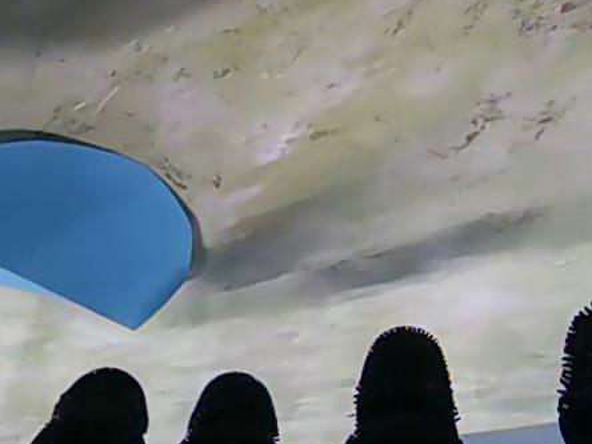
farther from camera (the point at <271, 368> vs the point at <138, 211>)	The point at <271, 368>
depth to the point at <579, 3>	11.7cm
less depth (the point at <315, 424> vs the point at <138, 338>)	The point at <138, 338>
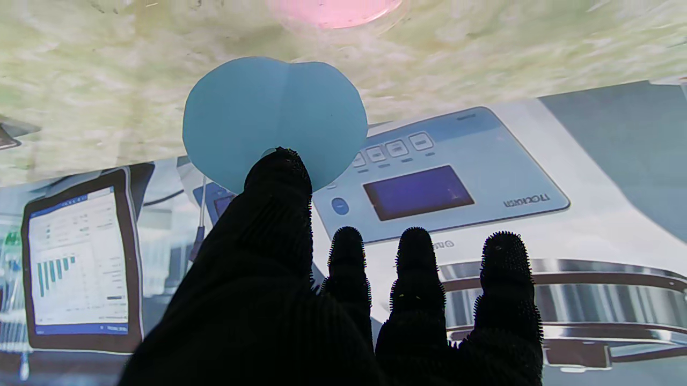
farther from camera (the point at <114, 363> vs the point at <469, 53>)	The point at <114, 363>
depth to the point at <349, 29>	20.0cm
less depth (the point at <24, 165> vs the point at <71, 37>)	The point at <71, 37>
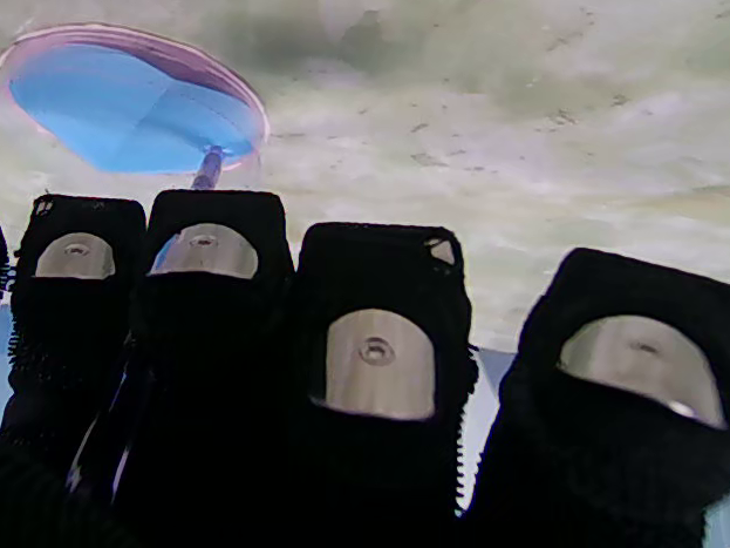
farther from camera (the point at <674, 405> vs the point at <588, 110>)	The point at <588, 110>
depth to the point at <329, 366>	7.9cm
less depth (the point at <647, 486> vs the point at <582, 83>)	The point at <647, 486>
